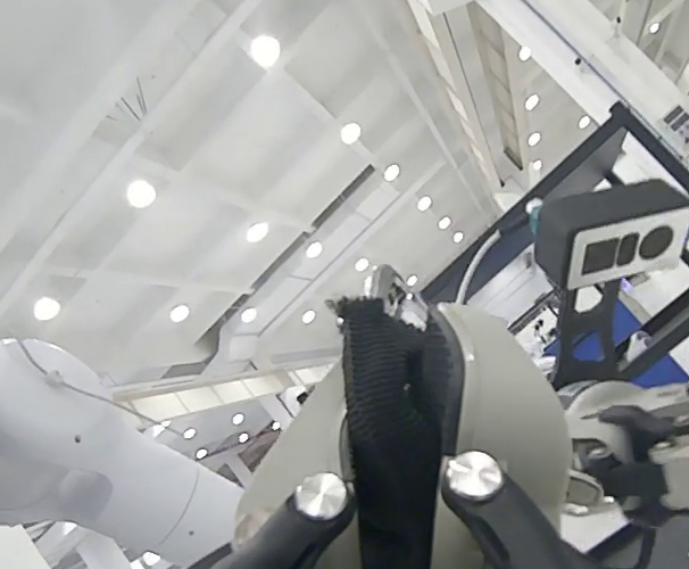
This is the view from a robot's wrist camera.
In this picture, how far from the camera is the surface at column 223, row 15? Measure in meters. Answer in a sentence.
The camera is separated from the surface at column 223, row 15 by 4.223 meters.
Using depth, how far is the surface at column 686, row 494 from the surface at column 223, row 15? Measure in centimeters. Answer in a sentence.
As the crow flies, the surface at column 686, row 494 to the surface at column 223, row 15 is 462.2 centimeters.
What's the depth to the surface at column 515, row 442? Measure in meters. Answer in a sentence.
The z-distance from the camera to the surface at column 515, row 442 is 0.091 meters.
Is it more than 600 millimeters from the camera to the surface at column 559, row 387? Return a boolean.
false
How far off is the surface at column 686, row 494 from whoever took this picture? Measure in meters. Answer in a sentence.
The surface at column 686, row 494 is at a depth of 0.162 meters.
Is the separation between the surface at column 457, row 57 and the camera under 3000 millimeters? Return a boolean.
false
